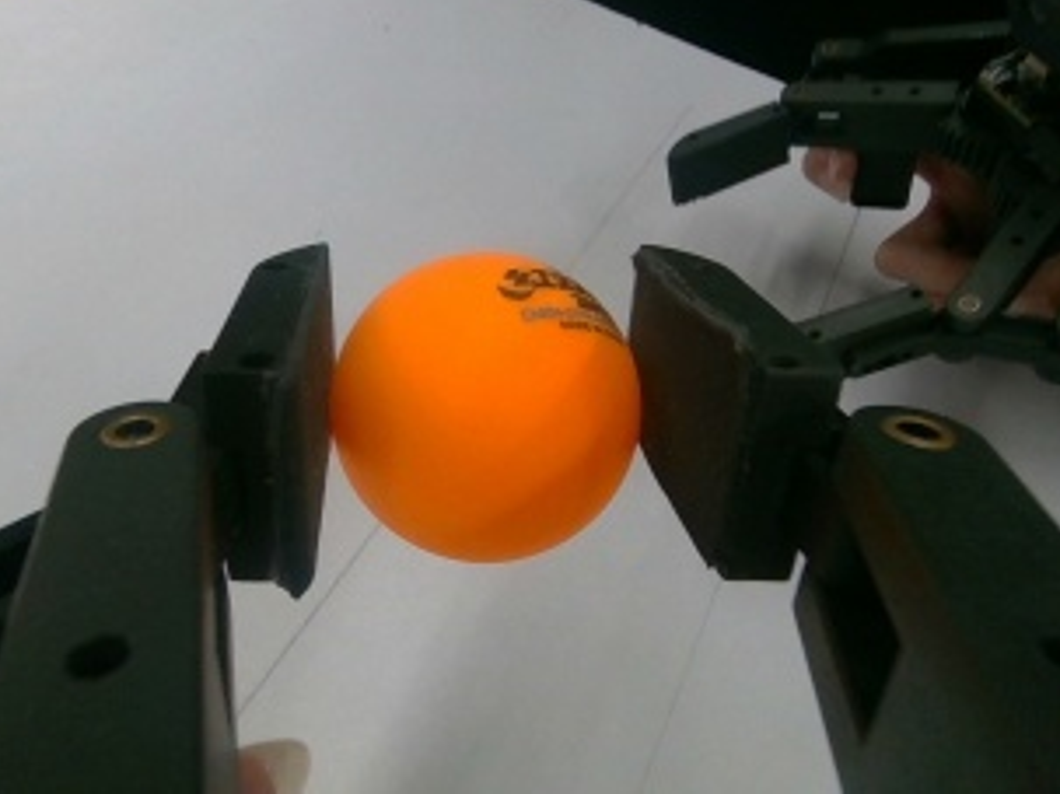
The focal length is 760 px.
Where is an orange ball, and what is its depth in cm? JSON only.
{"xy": [488, 383], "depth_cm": 7.7}
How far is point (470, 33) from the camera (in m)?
0.402
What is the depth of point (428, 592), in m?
0.209
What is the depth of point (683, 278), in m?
0.097
